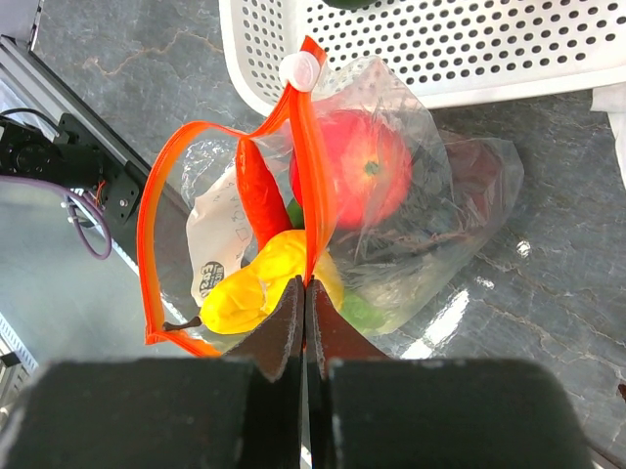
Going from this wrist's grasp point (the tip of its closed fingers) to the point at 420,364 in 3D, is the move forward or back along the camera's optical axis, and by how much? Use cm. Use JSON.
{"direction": "back", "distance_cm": 11.5}

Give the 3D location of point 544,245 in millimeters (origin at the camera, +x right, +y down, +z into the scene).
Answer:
(200, 9, 326)

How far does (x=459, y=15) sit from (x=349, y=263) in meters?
0.25

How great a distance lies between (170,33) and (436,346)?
48.4 centimetres

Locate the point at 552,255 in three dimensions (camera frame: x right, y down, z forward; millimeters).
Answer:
(206, 17, 324)

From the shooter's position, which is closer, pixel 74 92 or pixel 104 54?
pixel 104 54

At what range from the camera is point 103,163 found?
0.55 metres

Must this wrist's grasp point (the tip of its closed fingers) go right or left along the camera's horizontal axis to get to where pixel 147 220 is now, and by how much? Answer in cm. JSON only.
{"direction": "left", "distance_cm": 10.1}

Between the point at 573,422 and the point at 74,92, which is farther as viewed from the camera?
the point at 74,92

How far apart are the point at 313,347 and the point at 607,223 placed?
1.068 ft

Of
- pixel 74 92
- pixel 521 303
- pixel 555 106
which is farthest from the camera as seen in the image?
pixel 74 92

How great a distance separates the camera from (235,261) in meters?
0.27

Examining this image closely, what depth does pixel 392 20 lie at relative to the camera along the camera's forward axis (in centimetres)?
35.4

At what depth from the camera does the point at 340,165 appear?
218mm

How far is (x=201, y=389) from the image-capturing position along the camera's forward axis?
0.106ft

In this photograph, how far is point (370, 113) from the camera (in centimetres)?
21.8

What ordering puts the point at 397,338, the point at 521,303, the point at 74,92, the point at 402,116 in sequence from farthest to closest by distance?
the point at 74,92, the point at 397,338, the point at 521,303, the point at 402,116

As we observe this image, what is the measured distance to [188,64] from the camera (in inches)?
18.59

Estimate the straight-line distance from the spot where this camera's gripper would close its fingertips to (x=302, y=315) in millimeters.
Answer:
41

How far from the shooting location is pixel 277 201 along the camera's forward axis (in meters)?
0.25

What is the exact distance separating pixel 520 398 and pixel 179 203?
1.690ft

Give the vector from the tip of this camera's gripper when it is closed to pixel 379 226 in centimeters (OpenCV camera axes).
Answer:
(4.4, -2.6, 8.8)

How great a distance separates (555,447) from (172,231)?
530 millimetres

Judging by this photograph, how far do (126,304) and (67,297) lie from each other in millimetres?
153

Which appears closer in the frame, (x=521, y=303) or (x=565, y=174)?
(x=565, y=174)

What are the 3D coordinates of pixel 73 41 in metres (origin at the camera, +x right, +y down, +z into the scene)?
(-0.353, -0.289, 0.563)

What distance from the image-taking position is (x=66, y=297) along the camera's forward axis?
2.133ft
